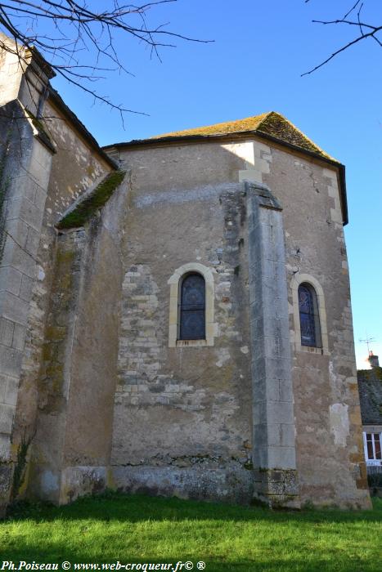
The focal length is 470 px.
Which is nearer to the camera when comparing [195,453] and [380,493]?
[195,453]

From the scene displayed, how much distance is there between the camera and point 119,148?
1216cm

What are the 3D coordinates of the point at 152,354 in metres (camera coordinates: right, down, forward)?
(-0.83, 1.47, 10.14)

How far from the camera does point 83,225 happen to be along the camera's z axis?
923 centimetres

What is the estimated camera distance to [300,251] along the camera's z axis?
36.4 feet

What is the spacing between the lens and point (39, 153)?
8.19m

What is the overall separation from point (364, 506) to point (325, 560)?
4960 mm

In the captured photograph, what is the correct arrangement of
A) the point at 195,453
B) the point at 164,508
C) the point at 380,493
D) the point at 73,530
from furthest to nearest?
the point at 380,493
the point at 195,453
the point at 164,508
the point at 73,530

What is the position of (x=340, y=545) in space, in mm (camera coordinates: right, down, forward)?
(1895, 3287, 5980)

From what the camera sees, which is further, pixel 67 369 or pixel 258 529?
pixel 67 369

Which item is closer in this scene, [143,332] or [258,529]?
[258,529]

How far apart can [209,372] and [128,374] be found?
1.74m

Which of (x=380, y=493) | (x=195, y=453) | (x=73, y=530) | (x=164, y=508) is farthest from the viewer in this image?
(x=380, y=493)

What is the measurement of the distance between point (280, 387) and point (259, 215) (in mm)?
3655

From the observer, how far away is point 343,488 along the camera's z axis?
31.2ft

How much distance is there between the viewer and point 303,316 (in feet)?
35.3

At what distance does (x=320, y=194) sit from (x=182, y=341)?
537 centimetres

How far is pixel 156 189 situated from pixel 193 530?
7.84 meters

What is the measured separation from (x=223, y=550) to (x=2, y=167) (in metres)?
6.67

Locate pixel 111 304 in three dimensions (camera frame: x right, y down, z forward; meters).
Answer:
(-1.70, 0.39, 10.12)

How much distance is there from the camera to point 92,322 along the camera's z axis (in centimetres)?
916

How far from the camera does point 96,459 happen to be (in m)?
8.88

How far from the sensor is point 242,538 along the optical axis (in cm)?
598
